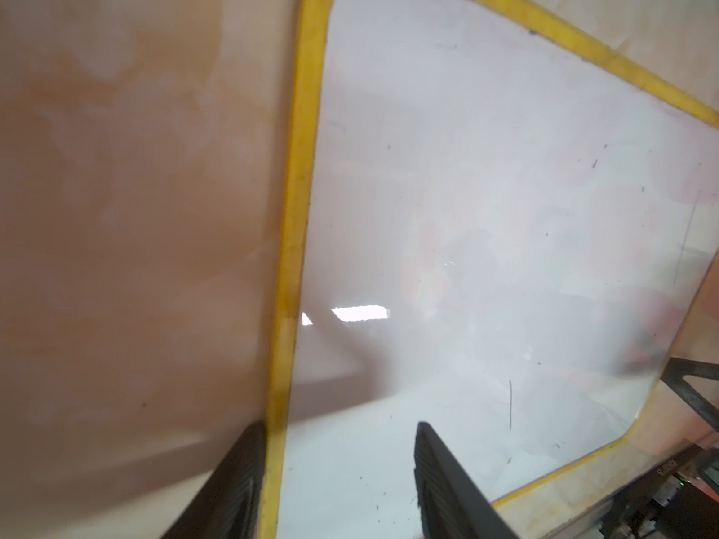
Prompt: Give me the side offset to the whiteboard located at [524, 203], measured from the fingertips.
A: 6.3 centimeters left B: 6.3 centimeters right
Response: B

Prompt: how far forward along the gripper's axis is the whiteboard relative to the finger tips
A: 11.1 centimeters B: 3.9 centimeters C: 5.5 centimeters D: 7.8 centimeters
Response: B

